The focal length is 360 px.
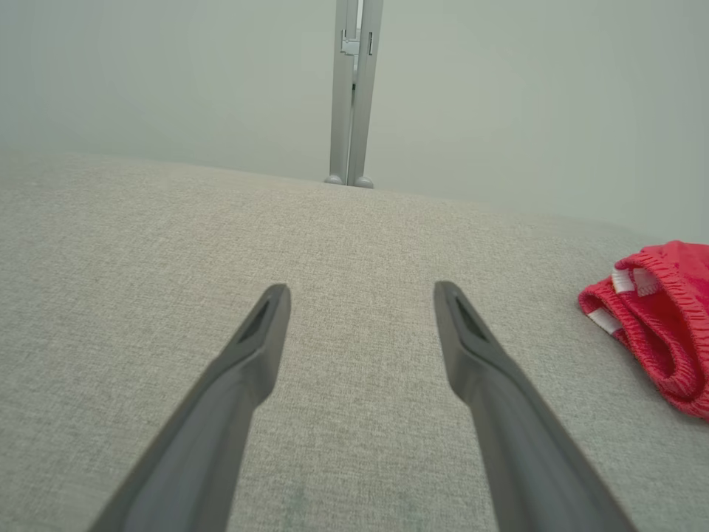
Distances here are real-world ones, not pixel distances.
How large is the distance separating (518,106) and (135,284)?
0.676 m

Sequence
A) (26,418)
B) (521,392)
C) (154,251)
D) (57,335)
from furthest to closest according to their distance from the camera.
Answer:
(154,251) → (57,335) → (26,418) → (521,392)

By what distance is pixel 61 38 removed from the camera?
60.5cm

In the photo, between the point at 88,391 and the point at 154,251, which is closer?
the point at 88,391

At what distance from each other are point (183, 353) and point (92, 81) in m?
0.710

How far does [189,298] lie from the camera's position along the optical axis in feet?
0.779

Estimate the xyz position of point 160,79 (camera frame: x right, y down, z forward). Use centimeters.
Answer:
(-35.3, -34.0, 64.4)

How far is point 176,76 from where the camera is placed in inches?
25.25

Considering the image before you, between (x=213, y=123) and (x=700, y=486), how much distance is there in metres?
0.781

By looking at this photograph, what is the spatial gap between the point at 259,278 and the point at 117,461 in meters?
0.135

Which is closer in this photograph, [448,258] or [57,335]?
[57,335]

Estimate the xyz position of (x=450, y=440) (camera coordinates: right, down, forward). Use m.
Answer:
(0.048, 0.088, 0.184)

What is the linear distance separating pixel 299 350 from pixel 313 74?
573mm

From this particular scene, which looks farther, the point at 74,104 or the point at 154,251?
the point at 74,104

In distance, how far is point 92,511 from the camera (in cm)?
14.3

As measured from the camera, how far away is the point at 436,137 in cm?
69.2

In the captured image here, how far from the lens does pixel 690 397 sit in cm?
20.7

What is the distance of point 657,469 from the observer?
0.184 metres

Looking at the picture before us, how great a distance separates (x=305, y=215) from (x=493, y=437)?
0.298m

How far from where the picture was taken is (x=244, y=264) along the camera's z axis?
0.272 metres

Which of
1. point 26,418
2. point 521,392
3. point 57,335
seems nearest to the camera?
point 521,392

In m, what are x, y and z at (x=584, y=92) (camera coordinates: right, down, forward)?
(0.404, -0.305, 0.634)

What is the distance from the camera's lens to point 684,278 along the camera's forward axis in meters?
0.245
